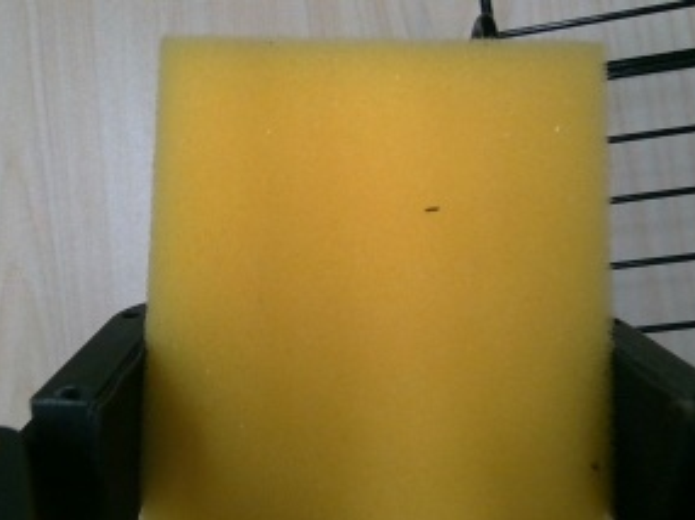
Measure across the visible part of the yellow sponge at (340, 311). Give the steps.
Physical span ≈ 6.5 cm
Endpoints: (149, 311), (608, 311)
Span in pixels = 608 - 149 = 459 px
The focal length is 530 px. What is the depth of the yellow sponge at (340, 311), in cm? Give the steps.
Depth = focal length * physical span / span in pixels = 530 * 6.5 / 459 = 7.5 cm
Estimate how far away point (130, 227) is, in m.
0.19
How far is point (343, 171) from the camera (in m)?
0.07
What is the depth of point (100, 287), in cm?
19.1
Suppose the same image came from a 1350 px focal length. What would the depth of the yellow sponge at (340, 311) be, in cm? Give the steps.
Depth = focal length * physical span / span in pixels = 1350 * 6.5 / 459 = 19.1 cm
